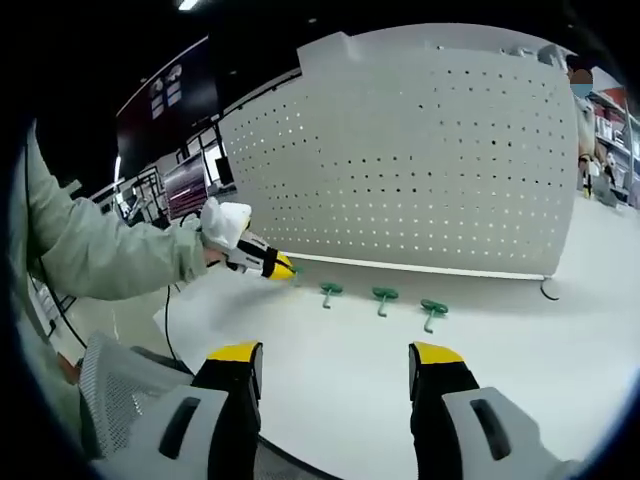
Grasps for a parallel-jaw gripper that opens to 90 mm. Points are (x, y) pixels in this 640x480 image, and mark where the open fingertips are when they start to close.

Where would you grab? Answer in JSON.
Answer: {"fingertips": [[310, 289], [354, 291]]}

